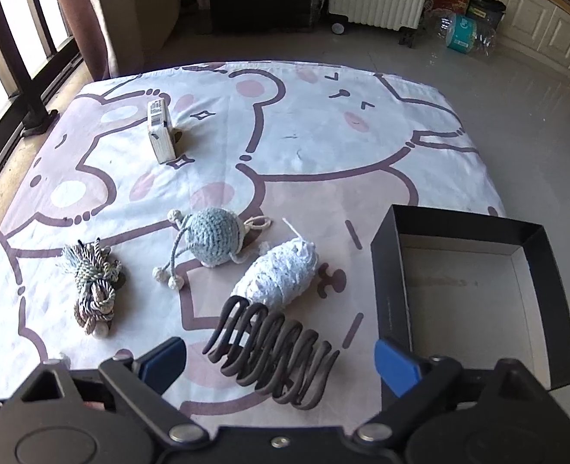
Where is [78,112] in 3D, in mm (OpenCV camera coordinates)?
(-368, -224, 465)

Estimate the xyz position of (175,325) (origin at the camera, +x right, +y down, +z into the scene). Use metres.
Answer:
(-0.100, 0.084, 0.273)

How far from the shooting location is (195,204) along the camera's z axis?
1.128ft

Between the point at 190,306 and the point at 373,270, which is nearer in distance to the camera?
the point at 190,306

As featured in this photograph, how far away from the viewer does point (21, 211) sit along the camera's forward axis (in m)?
0.352

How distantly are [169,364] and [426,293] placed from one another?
0.875 feet

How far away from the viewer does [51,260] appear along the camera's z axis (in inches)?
12.07

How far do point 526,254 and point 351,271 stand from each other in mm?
218

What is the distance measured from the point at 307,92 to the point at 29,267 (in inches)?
18.35

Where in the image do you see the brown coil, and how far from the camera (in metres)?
[276,358], 0.226 metres

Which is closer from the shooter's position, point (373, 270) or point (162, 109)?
point (373, 270)

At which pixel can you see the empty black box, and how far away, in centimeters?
(467, 289), 30.1 centimeters

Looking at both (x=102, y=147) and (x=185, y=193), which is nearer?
(x=185, y=193)

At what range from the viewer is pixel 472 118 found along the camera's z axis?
0.789 metres

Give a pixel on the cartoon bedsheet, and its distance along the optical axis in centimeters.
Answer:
(298, 143), 40.5 centimeters

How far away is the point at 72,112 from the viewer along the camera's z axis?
1.537 ft

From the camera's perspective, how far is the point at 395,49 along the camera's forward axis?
0.993m

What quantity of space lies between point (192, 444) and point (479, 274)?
0.352m

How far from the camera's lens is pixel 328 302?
0.953 ft

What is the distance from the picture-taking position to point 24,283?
29.1 cm
